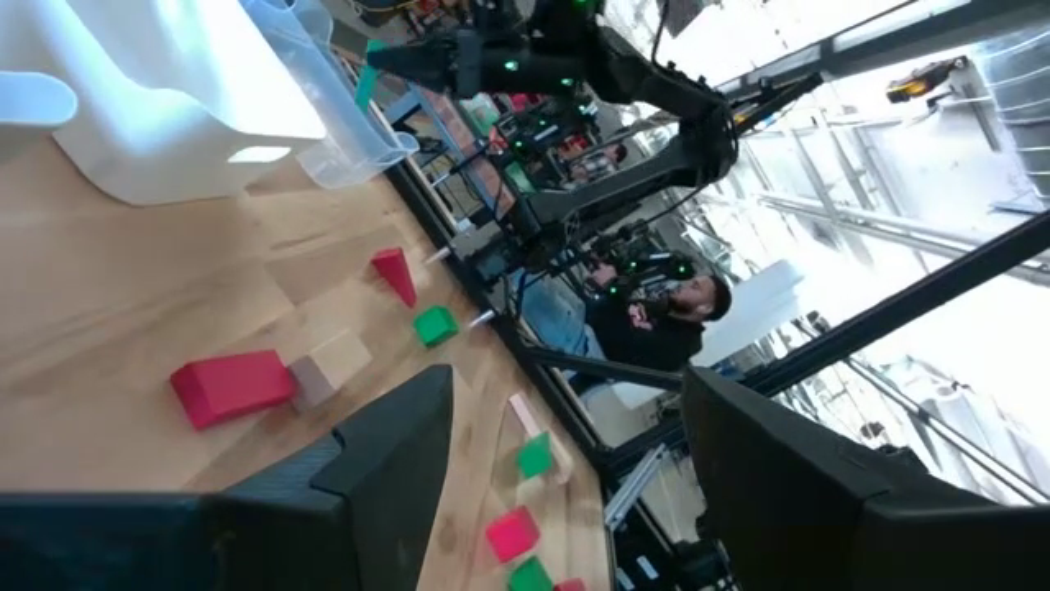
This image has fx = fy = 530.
> Looking at the front of a transparency of this image, is the green cube @ (x=435, y=322) on the right or left of the red block @ (x=227, y=386)?
right
> Which of the green cube @ (x=435, y=322) or the red block @ (x=227, y=386) would a ball rolled straight from the camera at constant speed hit first, if aimed at each in turn?
the red block
> A horizontal scan of the image sees the red block @ (x=227, y=386) before the green cube @ (x=435, y=322). At which edge, right or left, does the scan finish?
right
